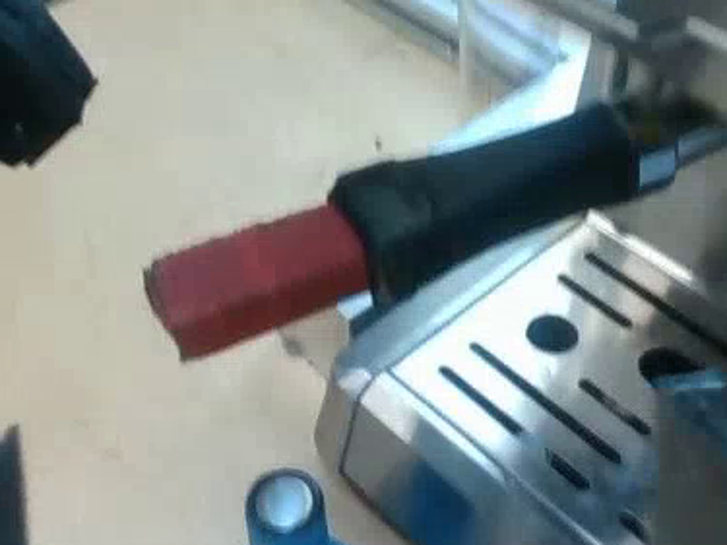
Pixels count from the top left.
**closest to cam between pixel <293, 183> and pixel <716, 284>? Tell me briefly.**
Going with pixel <716, 284>.

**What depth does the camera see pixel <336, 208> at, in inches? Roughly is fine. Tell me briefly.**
About 11 inches from the camera.

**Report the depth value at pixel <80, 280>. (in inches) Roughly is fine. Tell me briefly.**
Close to 21 inches.

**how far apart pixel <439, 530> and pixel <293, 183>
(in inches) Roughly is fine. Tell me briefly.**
9 inches or so.

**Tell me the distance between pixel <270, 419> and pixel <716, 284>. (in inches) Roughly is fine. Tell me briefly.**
~7 inches

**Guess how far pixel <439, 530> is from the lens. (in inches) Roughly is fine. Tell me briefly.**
Close to 16 inches.

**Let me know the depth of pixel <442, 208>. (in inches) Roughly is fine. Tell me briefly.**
The depth is 11 inches.

